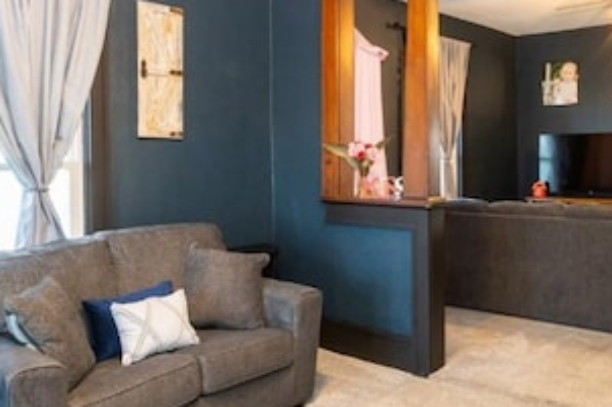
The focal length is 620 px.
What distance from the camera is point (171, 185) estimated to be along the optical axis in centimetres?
395

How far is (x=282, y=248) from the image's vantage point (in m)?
4.54

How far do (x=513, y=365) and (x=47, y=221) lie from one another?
2791mm

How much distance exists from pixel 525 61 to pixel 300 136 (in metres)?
4.55

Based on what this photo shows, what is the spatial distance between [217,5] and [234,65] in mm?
418

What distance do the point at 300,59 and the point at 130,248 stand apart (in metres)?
1.83

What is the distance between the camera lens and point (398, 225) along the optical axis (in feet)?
12.5

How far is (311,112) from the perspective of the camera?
4279 millimetres

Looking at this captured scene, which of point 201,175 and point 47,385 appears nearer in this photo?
point 47,385

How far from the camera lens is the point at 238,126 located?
14.2 feet

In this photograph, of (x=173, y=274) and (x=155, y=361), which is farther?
(x=173, y=274)

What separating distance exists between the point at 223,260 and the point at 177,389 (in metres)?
0.81

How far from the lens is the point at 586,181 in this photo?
7032 millimetres

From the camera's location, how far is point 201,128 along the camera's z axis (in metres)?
4.09

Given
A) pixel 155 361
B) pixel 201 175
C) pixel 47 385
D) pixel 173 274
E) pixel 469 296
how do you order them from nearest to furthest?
pixel 47 385, pixel 155 361, pixel 173 274, pixel 201 175, pixel 469 296

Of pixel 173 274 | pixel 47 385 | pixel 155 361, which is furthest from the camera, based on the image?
pixel 173 274

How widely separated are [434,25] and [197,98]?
158 cm

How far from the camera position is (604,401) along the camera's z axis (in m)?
3.26

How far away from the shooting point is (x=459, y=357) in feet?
13.1

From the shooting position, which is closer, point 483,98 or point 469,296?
point 469,296

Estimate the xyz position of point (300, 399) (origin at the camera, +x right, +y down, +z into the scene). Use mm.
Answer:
(-21, 976, 3229)

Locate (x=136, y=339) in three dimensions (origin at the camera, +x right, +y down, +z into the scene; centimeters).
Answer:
(-71, 56, 272)

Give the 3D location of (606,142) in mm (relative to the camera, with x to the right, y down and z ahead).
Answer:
(3384, -692, 6873)
